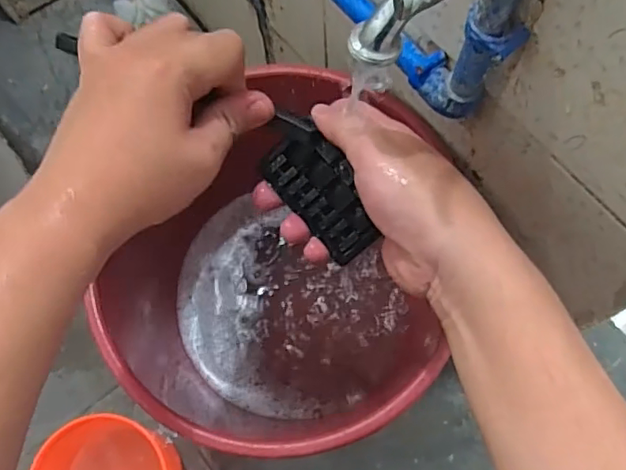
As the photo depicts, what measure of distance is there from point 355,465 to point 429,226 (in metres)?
0.534

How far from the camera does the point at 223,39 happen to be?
1.035 ft

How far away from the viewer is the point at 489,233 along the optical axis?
0.295m

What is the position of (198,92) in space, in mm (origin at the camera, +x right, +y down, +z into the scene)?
(-63, -78, 312)

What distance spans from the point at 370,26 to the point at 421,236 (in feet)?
0.361

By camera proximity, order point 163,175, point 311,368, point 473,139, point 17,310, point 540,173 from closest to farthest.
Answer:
point 17,310 → point 163,175 → point 540,173 → point 473,139 → point 311,368

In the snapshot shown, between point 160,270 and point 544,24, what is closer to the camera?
point 544,24

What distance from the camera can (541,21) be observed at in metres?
0.325

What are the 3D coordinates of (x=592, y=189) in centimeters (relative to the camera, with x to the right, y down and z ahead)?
(18.5, -3.0, 37.7)

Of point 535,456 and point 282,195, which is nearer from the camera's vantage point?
point 535,456

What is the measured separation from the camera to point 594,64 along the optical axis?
1.024ft

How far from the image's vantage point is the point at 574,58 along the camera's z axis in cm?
32.2

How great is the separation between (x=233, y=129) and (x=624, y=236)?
265 millimetres

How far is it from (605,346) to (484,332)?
1.783 feet

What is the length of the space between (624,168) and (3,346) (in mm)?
353

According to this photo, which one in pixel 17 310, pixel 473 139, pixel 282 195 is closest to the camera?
pixel 17 310

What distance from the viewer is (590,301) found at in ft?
1.516

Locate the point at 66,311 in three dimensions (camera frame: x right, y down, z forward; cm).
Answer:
(-12.7, 3.9, 29.4)

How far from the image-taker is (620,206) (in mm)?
364

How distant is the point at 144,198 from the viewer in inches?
11.93

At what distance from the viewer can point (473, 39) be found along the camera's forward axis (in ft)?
1.112

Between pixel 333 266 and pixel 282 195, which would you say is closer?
pixel 282 195

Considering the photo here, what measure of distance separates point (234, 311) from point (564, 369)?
0.459 m
